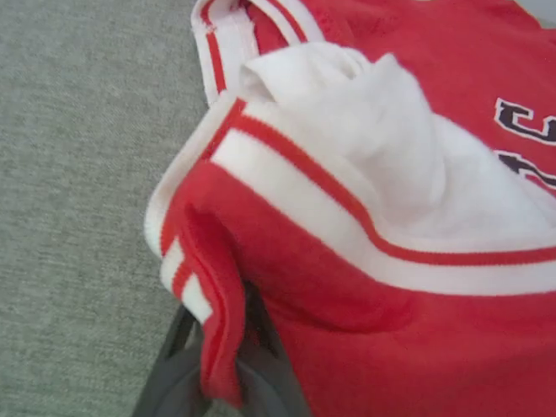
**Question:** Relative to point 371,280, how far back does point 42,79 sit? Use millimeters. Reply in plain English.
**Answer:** 34 millimeters.

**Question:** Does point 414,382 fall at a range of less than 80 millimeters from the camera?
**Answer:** no

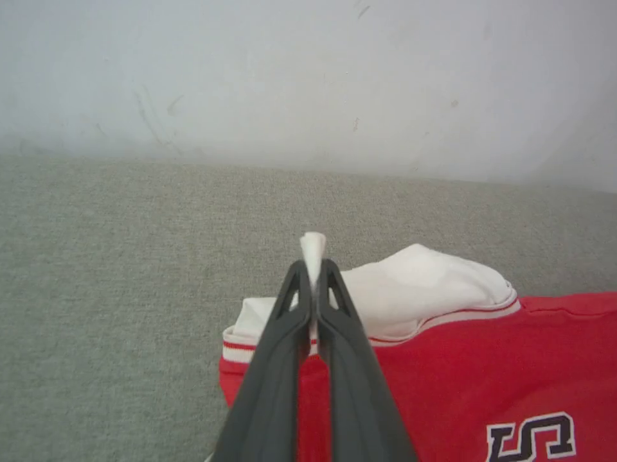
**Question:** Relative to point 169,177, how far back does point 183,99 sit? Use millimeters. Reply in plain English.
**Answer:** 83 millimeters.

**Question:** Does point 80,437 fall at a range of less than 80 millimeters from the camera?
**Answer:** no

